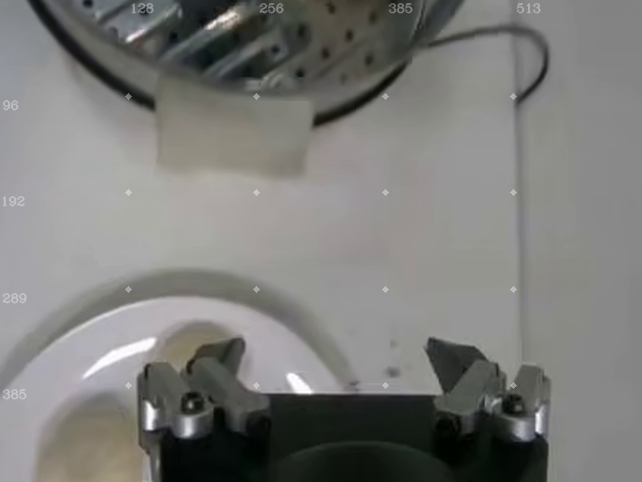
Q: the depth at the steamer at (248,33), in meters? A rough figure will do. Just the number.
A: 0.31
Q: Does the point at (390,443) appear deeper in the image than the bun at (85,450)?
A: no
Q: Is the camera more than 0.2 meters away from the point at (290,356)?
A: yes
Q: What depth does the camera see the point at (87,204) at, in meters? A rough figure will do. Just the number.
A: 0.41
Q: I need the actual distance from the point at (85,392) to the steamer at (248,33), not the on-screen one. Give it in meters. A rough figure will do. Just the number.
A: 0.30
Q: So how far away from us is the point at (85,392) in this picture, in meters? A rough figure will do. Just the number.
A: 0.38
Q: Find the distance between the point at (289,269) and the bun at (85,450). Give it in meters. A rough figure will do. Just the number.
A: 0.22
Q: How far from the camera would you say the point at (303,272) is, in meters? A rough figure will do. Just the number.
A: 0.44
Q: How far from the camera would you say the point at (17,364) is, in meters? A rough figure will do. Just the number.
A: 0.38
